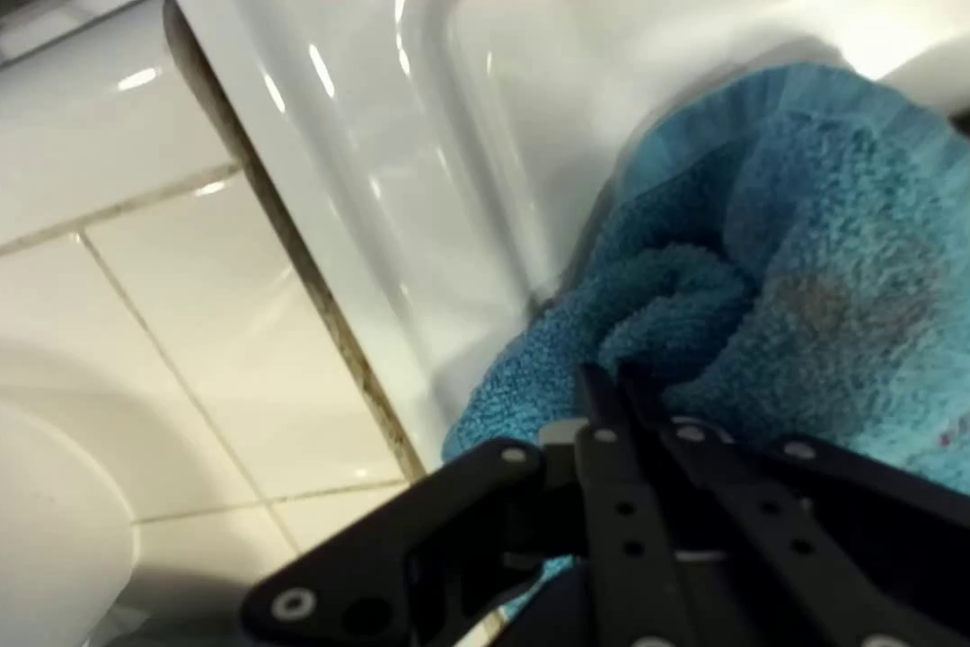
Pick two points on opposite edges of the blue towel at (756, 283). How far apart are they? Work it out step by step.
Real size: about 8.2 cm
Edges: (744, 437), (775, 69)
Apparent size = sqrt((775 - 744)^2 + (437 - 69)^2) = 369 px
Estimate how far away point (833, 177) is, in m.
0.130
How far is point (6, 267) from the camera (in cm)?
19.9
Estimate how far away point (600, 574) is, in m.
0.083
